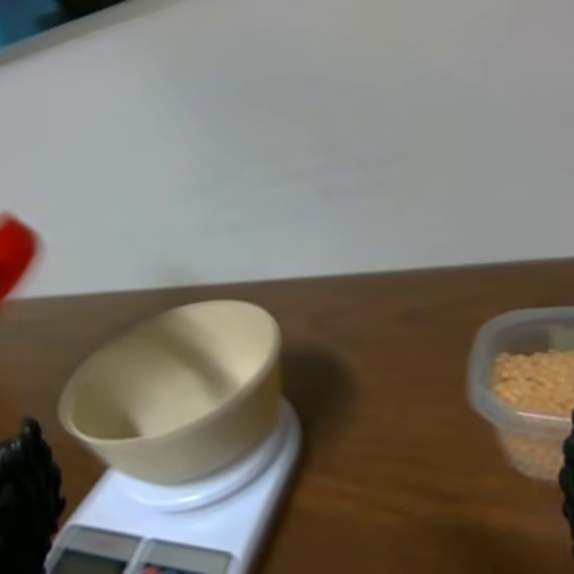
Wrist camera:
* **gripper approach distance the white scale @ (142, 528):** 18.2 cm
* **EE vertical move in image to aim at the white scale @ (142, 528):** Down
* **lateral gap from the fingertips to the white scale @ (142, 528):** Left: 11.0 cm
